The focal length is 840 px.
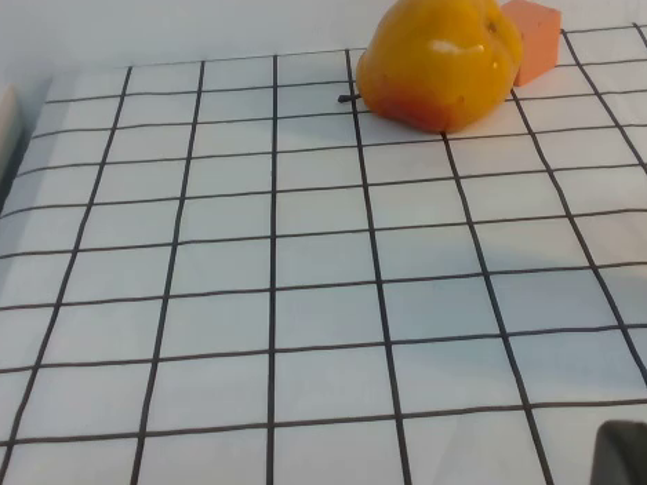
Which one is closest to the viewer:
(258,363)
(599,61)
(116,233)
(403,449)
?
(403,449)

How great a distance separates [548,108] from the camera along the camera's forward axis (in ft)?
1.606

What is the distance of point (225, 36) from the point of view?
556mm

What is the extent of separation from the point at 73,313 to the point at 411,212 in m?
0.166

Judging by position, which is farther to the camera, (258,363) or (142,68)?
(142,68)

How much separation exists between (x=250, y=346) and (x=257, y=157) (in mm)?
148

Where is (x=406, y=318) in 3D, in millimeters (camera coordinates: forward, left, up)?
(354, -35, -33)

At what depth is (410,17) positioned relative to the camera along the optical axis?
441 millimetres

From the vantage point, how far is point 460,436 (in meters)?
0.303

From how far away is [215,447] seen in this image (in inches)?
12.03

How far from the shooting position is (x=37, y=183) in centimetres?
45.4

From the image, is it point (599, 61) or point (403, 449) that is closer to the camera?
point (403, 449)

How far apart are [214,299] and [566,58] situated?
299mm

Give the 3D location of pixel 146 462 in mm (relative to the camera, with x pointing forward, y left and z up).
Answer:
(302, 63, -79)

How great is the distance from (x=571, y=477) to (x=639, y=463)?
0.659ft

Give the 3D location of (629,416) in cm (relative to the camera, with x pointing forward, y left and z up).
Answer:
(30.6, -11.2, -6.4)

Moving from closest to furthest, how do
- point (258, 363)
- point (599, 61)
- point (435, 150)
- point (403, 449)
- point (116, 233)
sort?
point (403, 449)
point (258, 363)
point (116, 233)
point (435, 150)
point (599, 61)

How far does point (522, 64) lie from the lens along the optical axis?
50.2 centimetres

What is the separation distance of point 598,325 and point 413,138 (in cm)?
16.9

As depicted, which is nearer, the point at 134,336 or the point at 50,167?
the point at 134,336

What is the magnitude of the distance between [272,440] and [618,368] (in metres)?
0.137

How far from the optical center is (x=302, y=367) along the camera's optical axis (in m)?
0.335

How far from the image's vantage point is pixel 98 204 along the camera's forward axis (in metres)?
0.435
